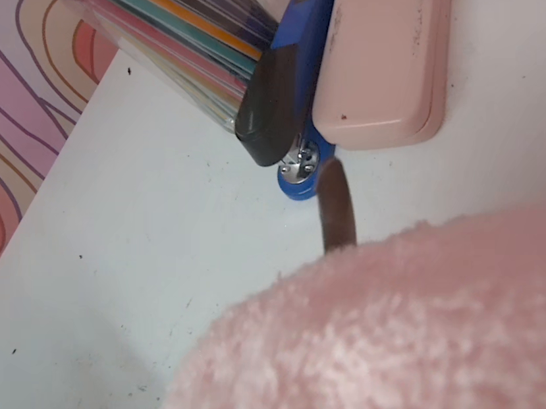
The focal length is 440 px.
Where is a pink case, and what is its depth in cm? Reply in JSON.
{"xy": [393, 16], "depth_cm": 25.2}
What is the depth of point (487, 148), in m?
0.228
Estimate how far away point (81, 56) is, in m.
0.527
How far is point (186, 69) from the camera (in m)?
0.273
